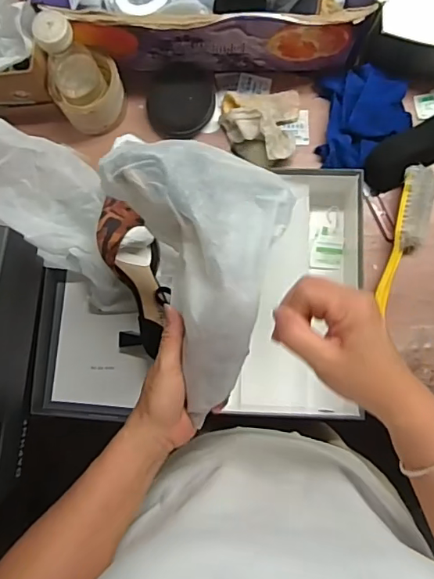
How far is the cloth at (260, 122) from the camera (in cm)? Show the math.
Endpoints: (219, 117), (297, 117)
Real span ≈ 10.6 cm
Span in pixels = 297 − 219 = 78 px
Focal length ≈ 510 px
Distance = focal length × real span / span in pixels = 510 × 10.6 / 78 = 69.3 cm
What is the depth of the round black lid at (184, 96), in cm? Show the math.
Endpoints: (180, 62), (180, 139)
Real span ≈ 10.5 cm
Span in pixels = 139 − 62 = 77 px
Distance = focal length × real span / span in pixels = 510 × 10.5 / 77 = 69.5 cm
